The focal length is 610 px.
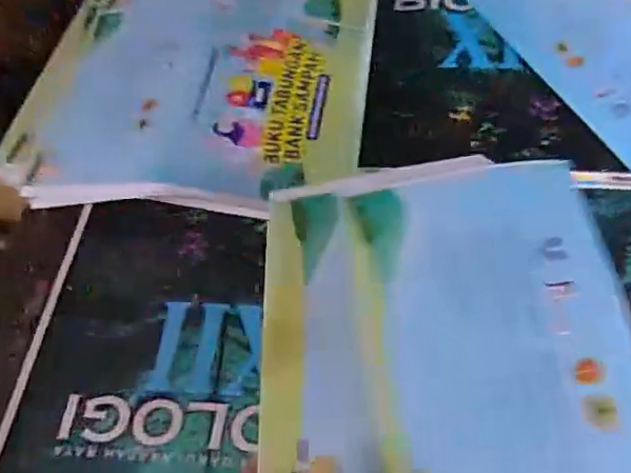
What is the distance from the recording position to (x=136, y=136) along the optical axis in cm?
41.2

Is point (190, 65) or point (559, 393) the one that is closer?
point (559, 393)

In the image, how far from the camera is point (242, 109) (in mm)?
408

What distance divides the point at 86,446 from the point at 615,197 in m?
0.342

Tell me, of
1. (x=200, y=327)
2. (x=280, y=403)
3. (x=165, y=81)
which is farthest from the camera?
(x=165, y=81)

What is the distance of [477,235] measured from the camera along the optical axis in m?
0.251

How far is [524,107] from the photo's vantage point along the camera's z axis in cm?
40.8

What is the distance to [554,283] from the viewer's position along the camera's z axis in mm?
238

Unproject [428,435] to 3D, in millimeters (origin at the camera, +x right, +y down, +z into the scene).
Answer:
(43, 75, 229)

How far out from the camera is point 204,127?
0.403 metres

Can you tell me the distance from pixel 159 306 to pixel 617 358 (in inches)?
10.47

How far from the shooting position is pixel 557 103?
15.76 inches

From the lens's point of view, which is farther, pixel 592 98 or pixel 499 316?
pixel 592 98

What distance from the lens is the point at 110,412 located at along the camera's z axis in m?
0.368

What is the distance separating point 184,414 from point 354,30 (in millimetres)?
281

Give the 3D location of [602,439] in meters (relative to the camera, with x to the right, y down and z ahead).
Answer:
(0.103, 0.073, 0.210)

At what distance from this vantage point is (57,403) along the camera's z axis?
37.4 centimetres

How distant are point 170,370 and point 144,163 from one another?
0.129 meters

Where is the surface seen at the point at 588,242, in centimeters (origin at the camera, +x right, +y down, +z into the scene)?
(11.5, 0.3, 24.5)

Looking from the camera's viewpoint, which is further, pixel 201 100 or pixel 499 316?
pixel 201 100

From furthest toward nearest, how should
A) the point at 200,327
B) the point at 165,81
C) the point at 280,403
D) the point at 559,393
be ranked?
the point at 165,81, the point at 200,327, the point at 280,403, the point at 559,393

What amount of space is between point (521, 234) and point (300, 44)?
24.9 centimetres

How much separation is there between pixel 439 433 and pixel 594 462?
0.056 meters
